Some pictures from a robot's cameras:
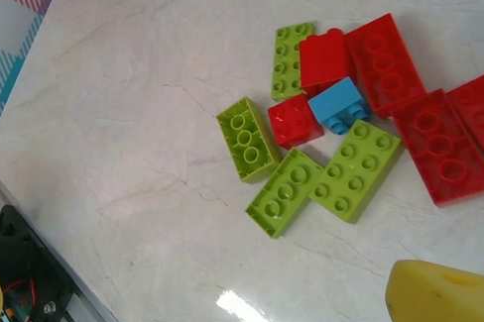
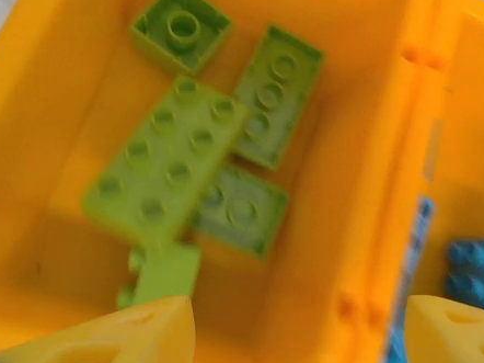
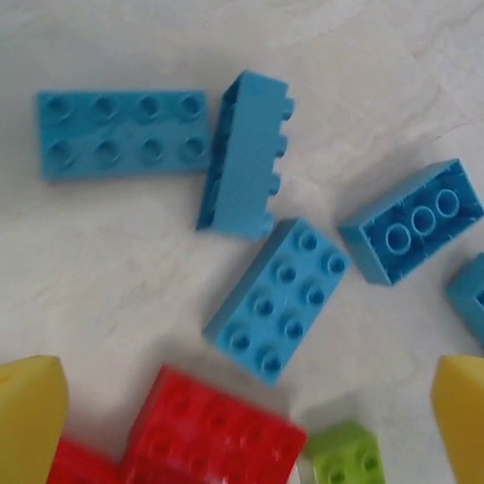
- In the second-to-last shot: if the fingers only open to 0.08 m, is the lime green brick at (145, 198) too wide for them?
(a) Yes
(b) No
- b
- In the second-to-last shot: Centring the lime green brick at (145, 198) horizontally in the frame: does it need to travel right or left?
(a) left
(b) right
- b
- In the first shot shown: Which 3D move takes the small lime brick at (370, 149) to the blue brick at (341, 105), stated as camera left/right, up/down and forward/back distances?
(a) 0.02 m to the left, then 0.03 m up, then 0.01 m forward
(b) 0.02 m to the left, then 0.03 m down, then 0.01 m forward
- a
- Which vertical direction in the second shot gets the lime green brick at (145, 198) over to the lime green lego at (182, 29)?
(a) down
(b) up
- b
